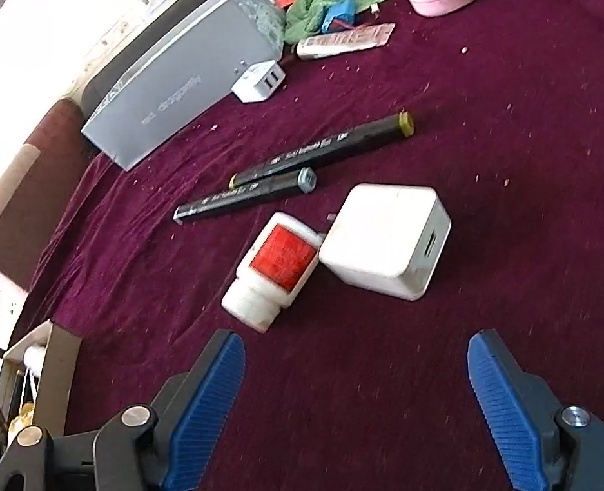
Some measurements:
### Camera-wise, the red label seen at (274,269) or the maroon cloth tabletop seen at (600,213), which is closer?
The maroon cloth tabletop

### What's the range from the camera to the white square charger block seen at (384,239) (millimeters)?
Roughly 171 millimeters

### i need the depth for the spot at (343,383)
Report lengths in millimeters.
Roughly 171 millimeters

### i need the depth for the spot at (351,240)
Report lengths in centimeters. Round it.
Roughly 18 centimeters

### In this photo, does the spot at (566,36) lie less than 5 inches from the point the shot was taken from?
No

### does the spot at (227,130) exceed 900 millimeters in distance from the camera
No

